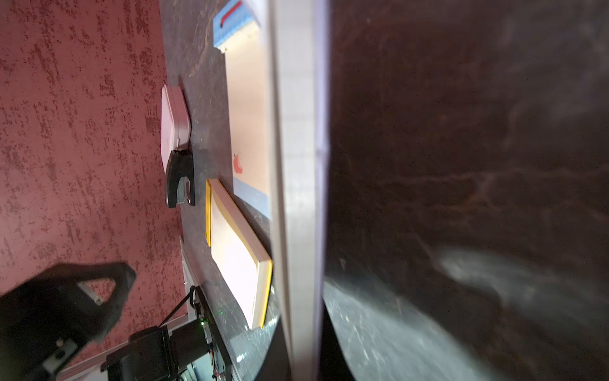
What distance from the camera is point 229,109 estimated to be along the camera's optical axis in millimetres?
216

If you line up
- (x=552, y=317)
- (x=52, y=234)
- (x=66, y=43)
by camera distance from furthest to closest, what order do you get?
(x=52, y=234), (x=66, y=43), (x=552, y=317)

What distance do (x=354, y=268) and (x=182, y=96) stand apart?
391 millimetres

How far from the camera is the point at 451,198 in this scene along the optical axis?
0.249 feet

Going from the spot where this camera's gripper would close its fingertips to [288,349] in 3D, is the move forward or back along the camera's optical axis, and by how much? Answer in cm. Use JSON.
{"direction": "back", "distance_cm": 3.1}

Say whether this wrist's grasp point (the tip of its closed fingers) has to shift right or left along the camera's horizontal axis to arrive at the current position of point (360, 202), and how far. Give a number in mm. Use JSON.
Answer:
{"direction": "right", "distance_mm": 29}

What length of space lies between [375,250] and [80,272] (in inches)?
8.06

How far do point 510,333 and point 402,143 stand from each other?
0.223 feet

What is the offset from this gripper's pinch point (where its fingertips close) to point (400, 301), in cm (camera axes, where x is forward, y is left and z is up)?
(0.2, -4.5, 0.2)

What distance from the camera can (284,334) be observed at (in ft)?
0.228

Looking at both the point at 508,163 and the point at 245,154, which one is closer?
the point at 508,163

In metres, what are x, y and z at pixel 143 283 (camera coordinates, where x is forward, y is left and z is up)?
(0.617, 0.456, -0.261)

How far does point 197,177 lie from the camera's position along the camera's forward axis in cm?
37.5

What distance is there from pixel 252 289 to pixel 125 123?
0.532m

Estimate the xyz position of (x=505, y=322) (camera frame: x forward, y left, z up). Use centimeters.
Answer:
(6.9, -6.6, -4.1)

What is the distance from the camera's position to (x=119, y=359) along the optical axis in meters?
0.331

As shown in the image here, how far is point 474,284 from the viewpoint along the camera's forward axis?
74 millimetres

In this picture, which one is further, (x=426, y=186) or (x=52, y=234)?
(x=52, y=234)

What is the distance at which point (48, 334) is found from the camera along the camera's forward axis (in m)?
0.160

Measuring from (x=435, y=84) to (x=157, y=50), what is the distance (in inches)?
25.41

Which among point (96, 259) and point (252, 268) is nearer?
point (252, 268)

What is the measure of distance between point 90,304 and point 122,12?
0.567 m

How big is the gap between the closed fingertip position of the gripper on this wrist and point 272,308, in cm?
12.5

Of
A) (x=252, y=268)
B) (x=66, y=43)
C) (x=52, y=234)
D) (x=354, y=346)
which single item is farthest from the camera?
(x=52, y=234)

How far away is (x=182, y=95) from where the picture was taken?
1.208ft

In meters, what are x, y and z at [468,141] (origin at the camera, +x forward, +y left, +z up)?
(0.070, -0.055, 0.014)

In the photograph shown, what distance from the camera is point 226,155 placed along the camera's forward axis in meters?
0.247
